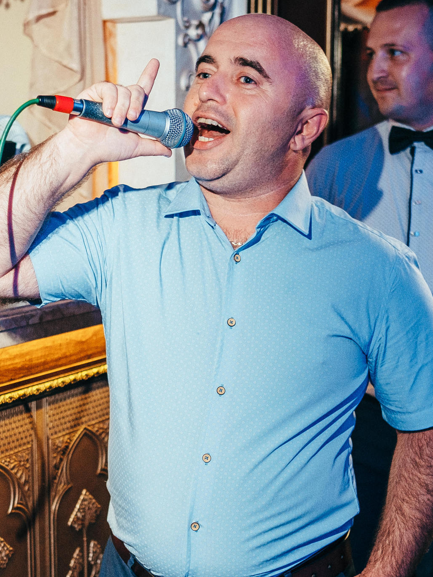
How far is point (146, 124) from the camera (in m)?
1.29
